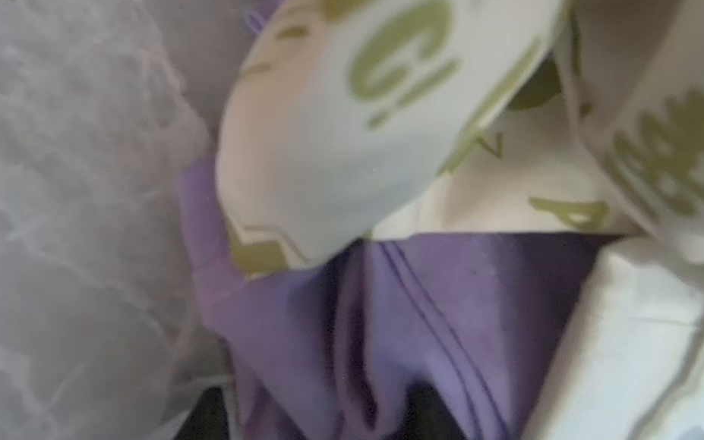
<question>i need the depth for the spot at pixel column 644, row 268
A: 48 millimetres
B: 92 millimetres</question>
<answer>B</answer>
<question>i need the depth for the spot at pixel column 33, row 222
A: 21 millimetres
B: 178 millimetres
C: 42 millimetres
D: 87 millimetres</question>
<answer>D</answer>
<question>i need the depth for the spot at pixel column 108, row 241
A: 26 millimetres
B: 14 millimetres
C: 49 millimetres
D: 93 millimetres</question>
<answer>D</answer>
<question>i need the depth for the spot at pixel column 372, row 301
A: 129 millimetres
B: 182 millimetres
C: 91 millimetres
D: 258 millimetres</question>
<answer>C</answer>
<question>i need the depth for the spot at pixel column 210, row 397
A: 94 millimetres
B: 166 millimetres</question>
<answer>A</answer>
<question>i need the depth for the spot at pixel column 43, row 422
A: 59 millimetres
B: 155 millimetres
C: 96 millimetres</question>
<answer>C</answer>
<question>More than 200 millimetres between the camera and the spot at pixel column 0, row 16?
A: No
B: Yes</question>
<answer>A</answer>
